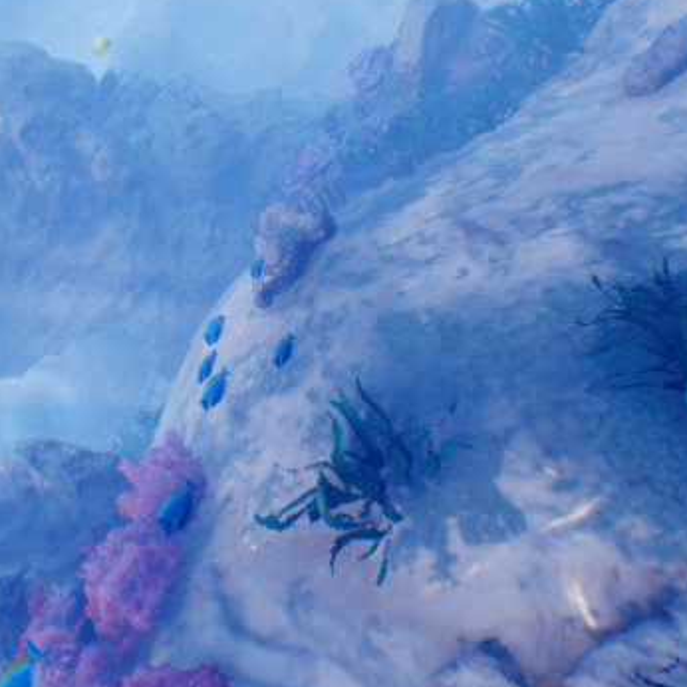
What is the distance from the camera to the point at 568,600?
563 cm

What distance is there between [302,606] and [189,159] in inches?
479

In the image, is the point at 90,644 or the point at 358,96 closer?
the point at 90,644

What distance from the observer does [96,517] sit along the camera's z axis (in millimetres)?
9852

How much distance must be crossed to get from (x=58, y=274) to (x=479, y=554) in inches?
497

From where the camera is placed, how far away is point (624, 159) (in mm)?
8419

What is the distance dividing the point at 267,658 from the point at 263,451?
2.50m

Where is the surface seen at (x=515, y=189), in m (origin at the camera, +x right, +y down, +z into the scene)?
(2.29, -2.14, 8.90)

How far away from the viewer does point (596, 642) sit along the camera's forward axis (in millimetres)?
5321

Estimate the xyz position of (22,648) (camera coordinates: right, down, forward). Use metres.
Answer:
(-4.12, 3.87, 8.00)

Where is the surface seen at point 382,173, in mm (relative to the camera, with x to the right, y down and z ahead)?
(778, -3741, 13795)

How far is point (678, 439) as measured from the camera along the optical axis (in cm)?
582

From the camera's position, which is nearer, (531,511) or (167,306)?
(531,511)

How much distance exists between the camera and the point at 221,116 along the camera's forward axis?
1696cm

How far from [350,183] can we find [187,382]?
18.4 feet

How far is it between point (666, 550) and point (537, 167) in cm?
554

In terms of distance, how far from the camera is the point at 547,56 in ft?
39.7

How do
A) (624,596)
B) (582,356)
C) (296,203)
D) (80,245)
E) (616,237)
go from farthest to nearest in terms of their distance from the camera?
(80,245), (296,203), (616,237), (582,356), (624,596)

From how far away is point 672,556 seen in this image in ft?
17.8

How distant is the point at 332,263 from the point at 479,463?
4.26 meters

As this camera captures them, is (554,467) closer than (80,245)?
Yes

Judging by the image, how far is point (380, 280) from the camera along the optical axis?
339 inches

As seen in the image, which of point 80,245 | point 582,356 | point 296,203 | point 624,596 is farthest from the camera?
point 80,245
